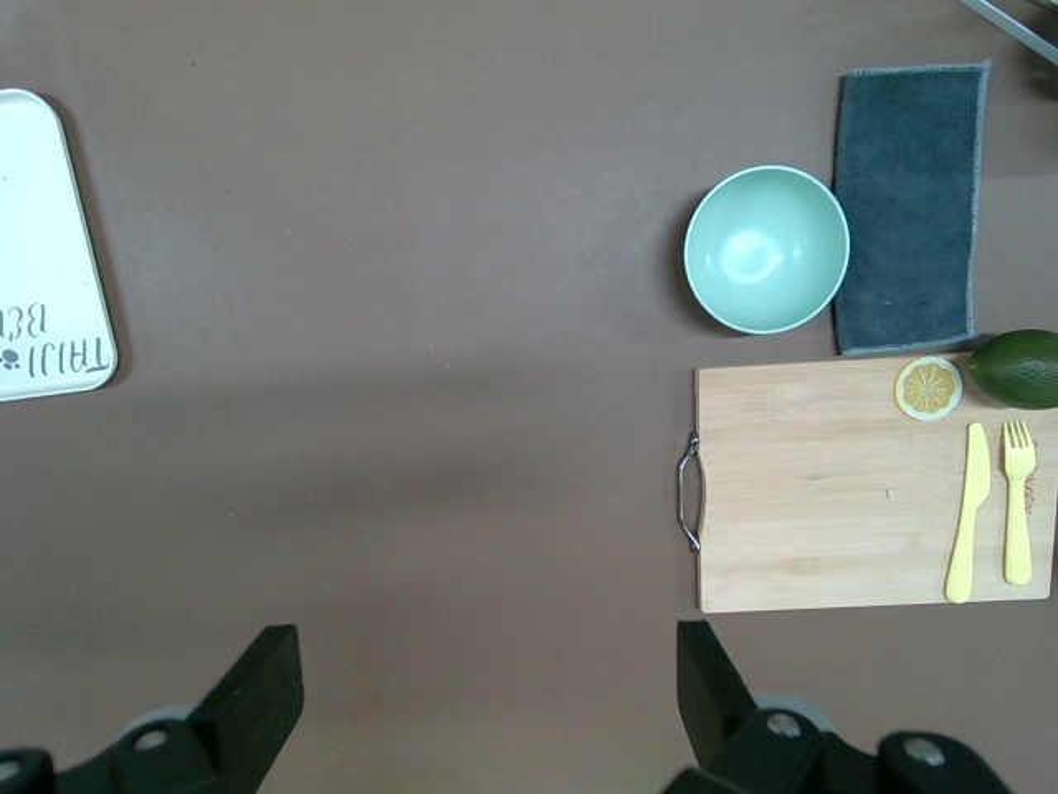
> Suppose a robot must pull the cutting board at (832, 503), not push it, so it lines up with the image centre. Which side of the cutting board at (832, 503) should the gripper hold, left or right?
left
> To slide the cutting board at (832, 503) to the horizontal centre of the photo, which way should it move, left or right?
left
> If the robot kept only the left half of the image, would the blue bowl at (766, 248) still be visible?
no
